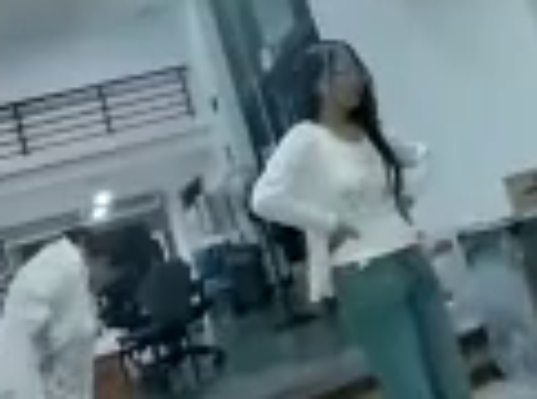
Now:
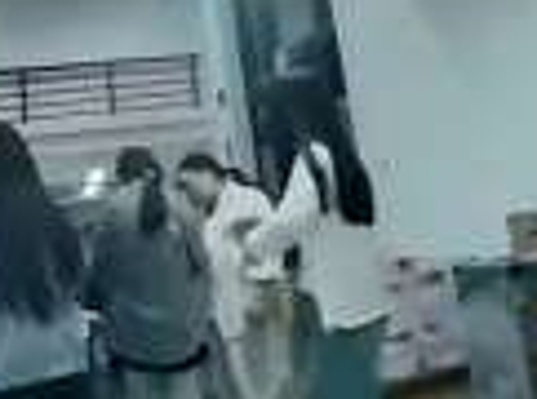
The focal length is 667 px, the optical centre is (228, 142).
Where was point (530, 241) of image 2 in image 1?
[527, 199]
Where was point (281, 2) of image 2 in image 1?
[259, 4]
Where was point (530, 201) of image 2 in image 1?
[522, 160]
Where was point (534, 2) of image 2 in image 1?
out of view
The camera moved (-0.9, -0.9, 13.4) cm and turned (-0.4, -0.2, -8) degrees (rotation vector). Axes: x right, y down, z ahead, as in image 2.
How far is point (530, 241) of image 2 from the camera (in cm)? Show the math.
Same point in image 1: (527, 199)
Lens distortion: too large to triangulate
Depth: about 330.1 cm
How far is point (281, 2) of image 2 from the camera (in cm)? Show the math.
Same point in image 1: (259, 4)
Lens distortion: small
Without the rotation = (259, 4) rotated by (0.4, 0.2, 8) degrees = (281, 5)
Shift in y = 5 - 2 = 3 px, too small to triangulate
Depth: about 486.3 cm
